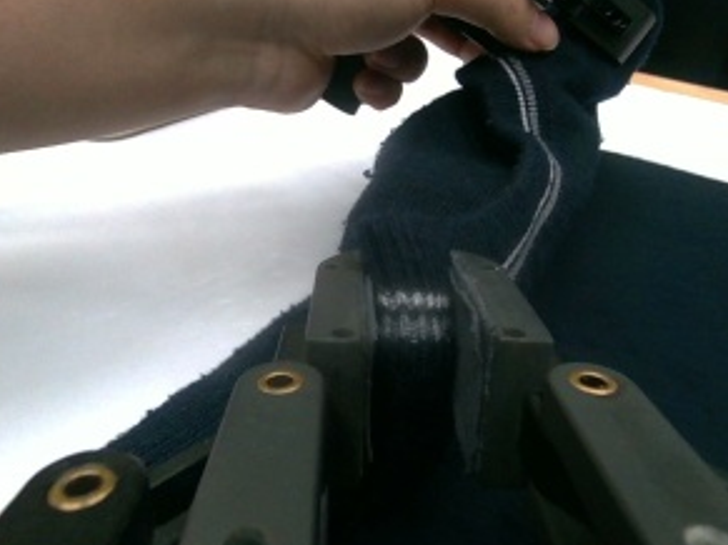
Operator: Estimate depth: the surface at <419, 51>. (in mm)
Robot: 232
Operator: Let me know the depth of the surface at <661, 281>. (in mm)
Robot: 232
Operator: How far does the surface at <599, 23> lie from the point of view of this shot? (in mm)
Robot: 220
Operator: How far away does the surface at <704, 281> sit from the point where this was shot? (in mm)
Robot: 232
Operator: Give me the depth of the surface at <389, 366>. (in mm)
Robot: 95
Operator: Does the gap between the lens and the surface at <318, 133> exceed 700 mm? Return a boolean.
Robot: false
Operator: Is distance camera to the surface at <228, 321> smaller than 300 mm? Return a boolean.
Robot: true
